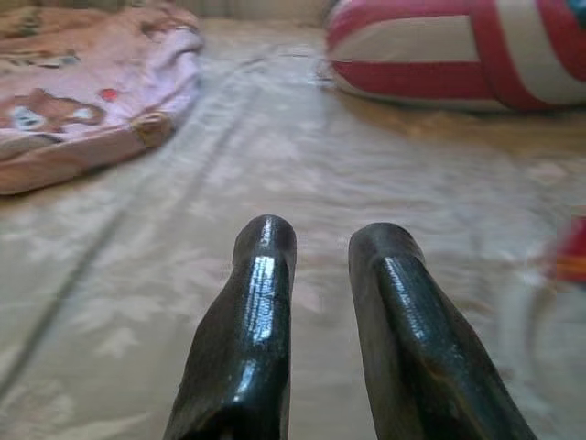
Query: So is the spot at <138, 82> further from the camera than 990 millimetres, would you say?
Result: No
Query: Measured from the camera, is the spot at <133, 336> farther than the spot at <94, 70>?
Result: No
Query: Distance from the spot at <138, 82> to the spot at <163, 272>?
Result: Roughly 490 millimetres
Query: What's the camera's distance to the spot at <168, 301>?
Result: Roughly 346 millimetres
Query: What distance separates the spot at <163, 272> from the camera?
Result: Roughly 373 millimetres
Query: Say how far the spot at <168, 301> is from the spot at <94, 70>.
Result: Roughly 668 millimetres
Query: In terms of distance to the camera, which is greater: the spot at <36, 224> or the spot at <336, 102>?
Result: The spot at <336, 102>
